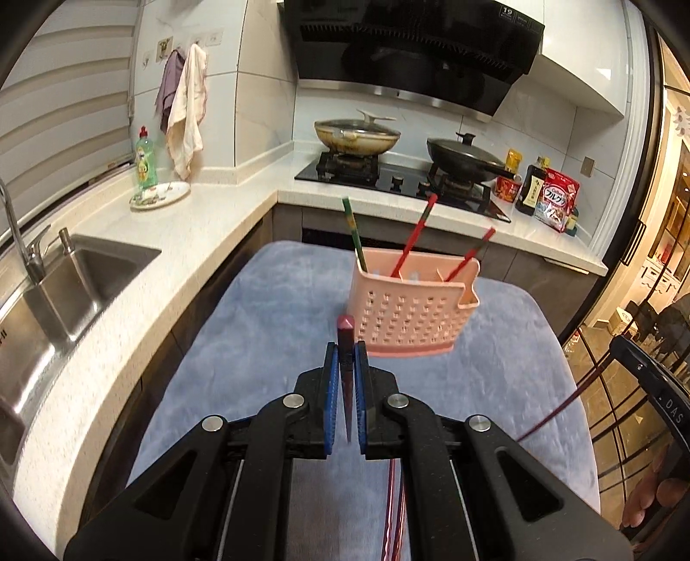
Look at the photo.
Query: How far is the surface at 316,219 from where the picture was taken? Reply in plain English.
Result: Around 30.9 inches.
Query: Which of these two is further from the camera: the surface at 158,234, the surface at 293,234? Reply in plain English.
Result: The more distant is the surface at 293,234.
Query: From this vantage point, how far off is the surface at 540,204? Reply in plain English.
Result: It's roughly 35.8 inches from the lens.
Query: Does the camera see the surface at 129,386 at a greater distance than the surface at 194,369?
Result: No
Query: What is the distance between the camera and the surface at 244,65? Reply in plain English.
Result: About 21.2 inches from the camera.
